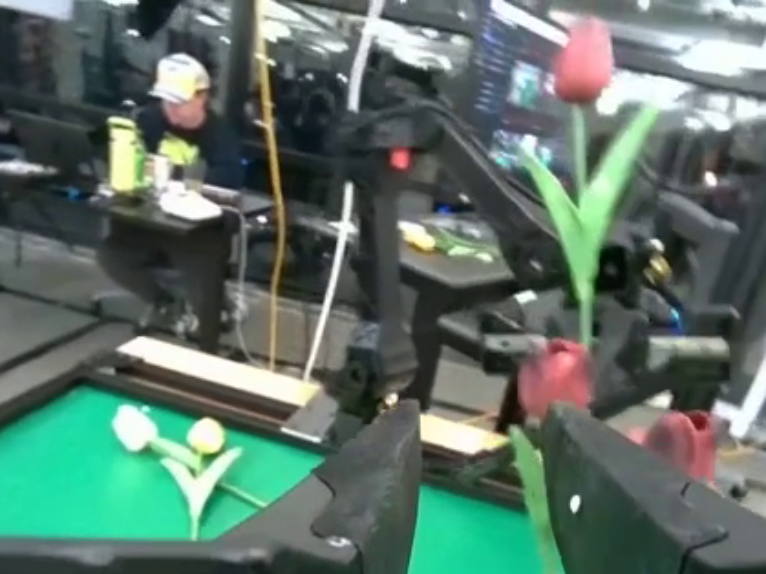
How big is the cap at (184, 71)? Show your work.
True span ≈ 19.7 cm
Edge pixels: (176, 101), (189, 55)
Span in pixels = √((189 − 176)² + (101 − 55)²) = 48 px
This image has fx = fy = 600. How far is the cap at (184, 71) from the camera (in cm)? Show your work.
Depth = focal length × true span ÷ span in pixels = 600 × 19.7 ÷ 48 = 246.2 cm
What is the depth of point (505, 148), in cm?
121.1
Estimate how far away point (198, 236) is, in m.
2.061
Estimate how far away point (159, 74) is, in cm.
242.9
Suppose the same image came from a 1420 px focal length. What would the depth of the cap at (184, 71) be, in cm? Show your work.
Depth = focal length × true span ÷ span in pixels = 1420 × 19.7 ÷ 48 = 582.8 cm
